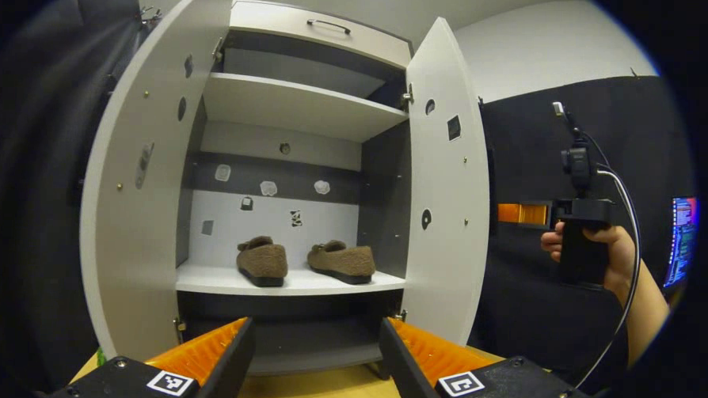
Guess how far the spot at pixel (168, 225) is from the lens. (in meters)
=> 0.281 m.
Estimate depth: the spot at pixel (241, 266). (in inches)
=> 18.1 in.
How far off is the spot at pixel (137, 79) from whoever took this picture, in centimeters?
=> 11.8 cm.
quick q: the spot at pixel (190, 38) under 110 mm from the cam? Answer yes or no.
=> No.
